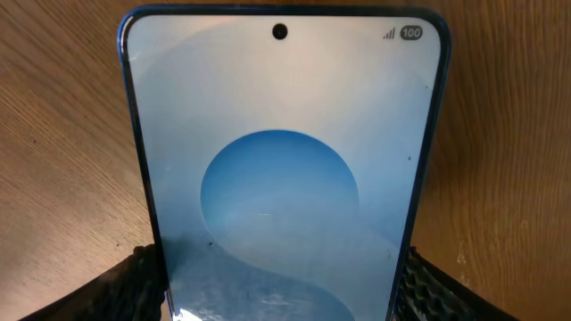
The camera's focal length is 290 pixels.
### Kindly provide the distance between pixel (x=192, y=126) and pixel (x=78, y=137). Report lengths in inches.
Estimated: 5 in.

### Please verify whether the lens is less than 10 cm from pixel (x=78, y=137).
No.

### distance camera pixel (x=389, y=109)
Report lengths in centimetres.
It's roughly 7 cm from the lens.

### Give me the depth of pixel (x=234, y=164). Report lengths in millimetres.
Roughly 80 mm.

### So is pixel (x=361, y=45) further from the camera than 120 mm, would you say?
No.

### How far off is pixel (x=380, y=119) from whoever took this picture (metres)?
Somewhere near 0.07 m.

